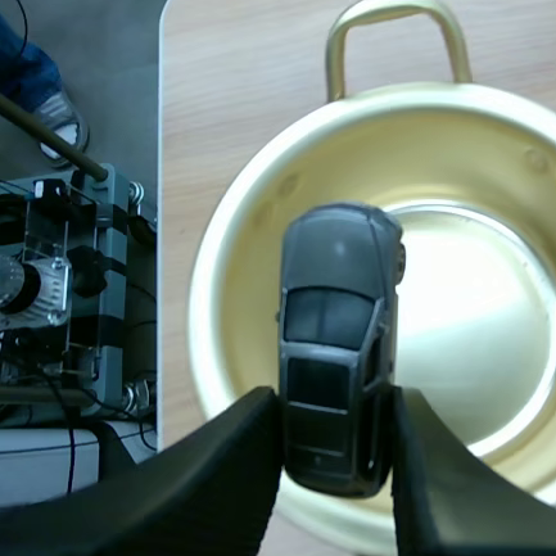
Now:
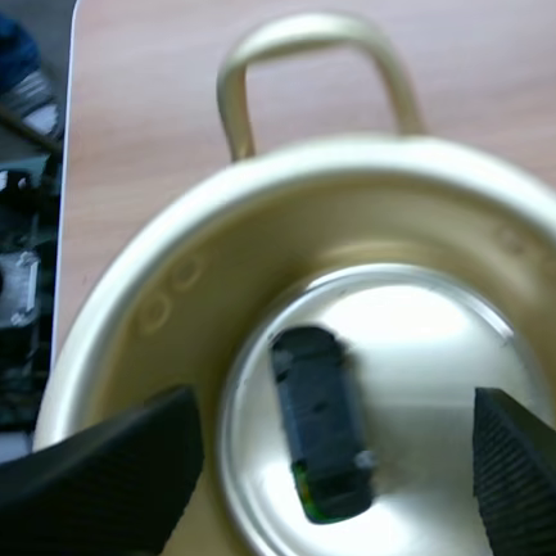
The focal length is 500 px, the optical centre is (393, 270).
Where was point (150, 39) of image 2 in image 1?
[226, 38]
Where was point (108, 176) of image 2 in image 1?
[197, 146]
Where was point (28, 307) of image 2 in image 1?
[61, 308]
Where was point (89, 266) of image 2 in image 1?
[185, 217]
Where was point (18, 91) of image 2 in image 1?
[43, 111]
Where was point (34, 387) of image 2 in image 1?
[64, 383]
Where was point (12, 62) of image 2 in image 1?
[35, 84]
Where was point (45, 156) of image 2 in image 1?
[71, 170]
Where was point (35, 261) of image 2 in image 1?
[66, 265]
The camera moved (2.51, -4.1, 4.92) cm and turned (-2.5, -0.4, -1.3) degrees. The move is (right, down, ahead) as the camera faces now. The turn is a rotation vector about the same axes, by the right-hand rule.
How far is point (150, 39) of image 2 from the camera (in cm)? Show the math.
Match in image 1: (226, 38)
Lens distortion: small
Corrected for the turn = (226, 38) rotated by (2.5, 0.4, 1.3) degrees = (232, 8)
Shift in x = 232 - 150 = 82 px
Pixels from centre = 232 - 393 = -161 px
Depth = (focal length · move right - pixels from centre · move ahead) / shift = (500 · 2.51 - (-161) · 4.92) / 82 = (1255 - (-792.12)) / 82 = 2047.12 / 82 = 25.0 cm
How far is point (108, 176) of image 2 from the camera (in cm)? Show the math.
Match in image 1: (197, 146)
Lens distortion: small
Corrected for the turn = (197, 146) rotated by (2.5, 0.4, 1.3) degrees = (202, 119)
Shift in x = 202 - 108 = 94 px
Pixels from centre = 202 - 393 = -191 px
Depth = (focal length · move right - pixels from centre · move ahead) / shift = (500 · 2.51 - (-191) · 4.92) / 94 = (1255 - (-939.72)) / 94 = 2194.72 / 94 = 23.3 cm
